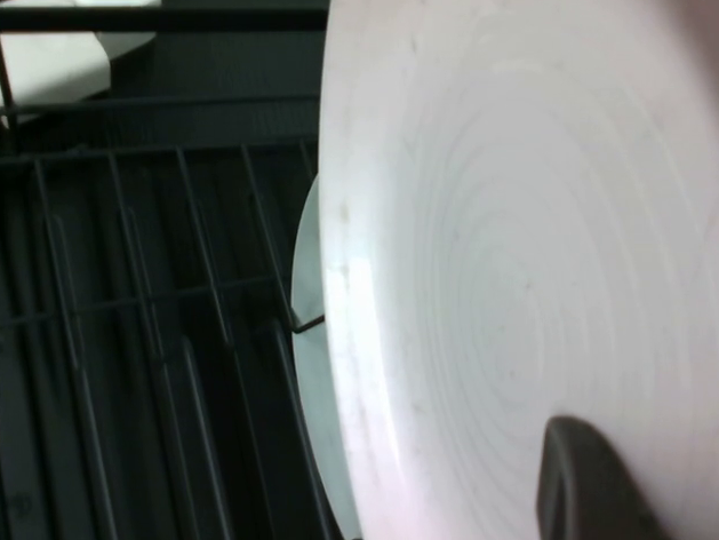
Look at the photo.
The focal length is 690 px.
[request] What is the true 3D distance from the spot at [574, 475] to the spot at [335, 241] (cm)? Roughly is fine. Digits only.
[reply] 13
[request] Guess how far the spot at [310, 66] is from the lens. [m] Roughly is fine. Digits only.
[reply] 0.38
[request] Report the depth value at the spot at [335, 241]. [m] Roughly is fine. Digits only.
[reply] 0.22
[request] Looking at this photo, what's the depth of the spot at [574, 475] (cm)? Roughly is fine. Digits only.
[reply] 10
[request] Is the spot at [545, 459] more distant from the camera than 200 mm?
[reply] Nope.
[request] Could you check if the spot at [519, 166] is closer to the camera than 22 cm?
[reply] Yep.
